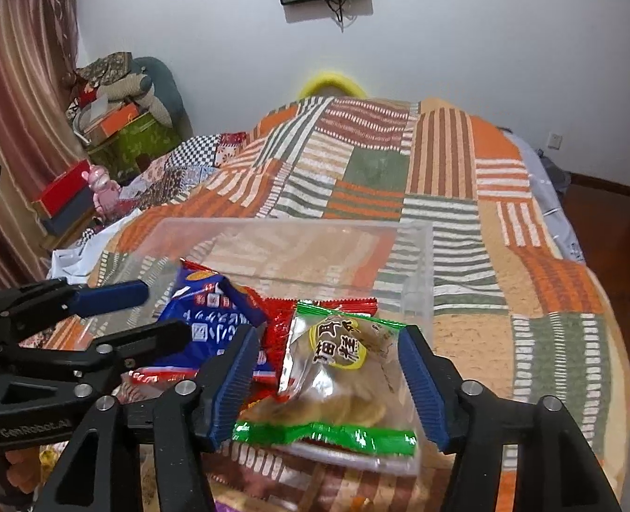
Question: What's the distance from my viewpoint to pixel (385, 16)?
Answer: roughly 37 in

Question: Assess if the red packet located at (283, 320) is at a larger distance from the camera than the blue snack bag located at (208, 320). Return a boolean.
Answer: true

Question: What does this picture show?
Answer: Black gripper jaws with blue pads are around a clear plastic container of snack packets, in front of a bed with a patchwork-patterned cover.

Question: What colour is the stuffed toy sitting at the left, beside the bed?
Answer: Pink

